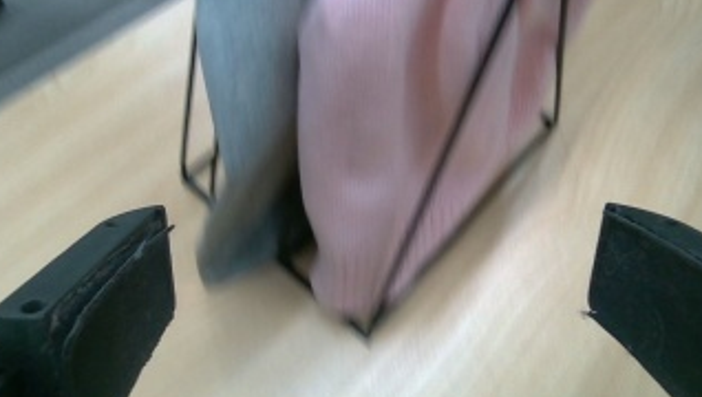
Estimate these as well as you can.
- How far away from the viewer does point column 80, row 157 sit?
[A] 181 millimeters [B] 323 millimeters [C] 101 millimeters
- B
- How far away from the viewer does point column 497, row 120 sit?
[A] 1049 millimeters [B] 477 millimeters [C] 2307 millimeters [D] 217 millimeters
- D
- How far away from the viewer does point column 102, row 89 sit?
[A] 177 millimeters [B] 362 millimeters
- B
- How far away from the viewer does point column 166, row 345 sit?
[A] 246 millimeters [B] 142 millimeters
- A
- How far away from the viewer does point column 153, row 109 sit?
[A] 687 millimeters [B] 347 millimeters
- B
